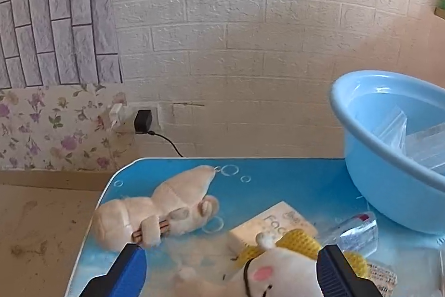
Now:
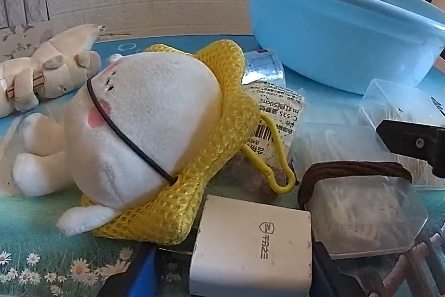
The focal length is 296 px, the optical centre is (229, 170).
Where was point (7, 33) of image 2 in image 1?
[78, 89]
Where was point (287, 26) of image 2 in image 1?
[384, 184]
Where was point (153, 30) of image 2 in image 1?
[227, 103]
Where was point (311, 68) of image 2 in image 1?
[397, 217]
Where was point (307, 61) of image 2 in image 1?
[394, 211]
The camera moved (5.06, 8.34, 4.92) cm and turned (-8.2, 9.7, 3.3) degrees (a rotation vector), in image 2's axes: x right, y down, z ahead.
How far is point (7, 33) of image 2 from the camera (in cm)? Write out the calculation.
Match in image 1: (78, 89)
Lens distortion: too large to triangulate
Depth ≈ 62.1 cm
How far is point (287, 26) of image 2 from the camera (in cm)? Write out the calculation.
Match in image 1: (384, 184)
Lens distortion: too large to triangulate
Depth ≈ 21.1 cm
